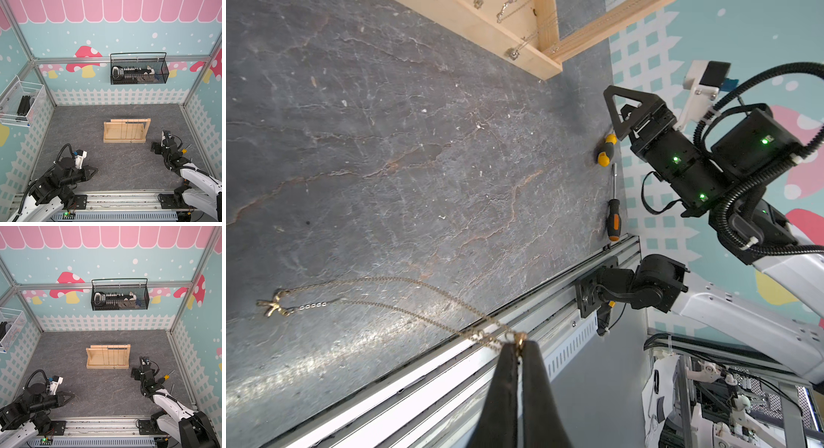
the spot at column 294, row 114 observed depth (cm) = 17.1
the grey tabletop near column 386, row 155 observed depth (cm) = 21.9
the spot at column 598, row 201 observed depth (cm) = 57.2
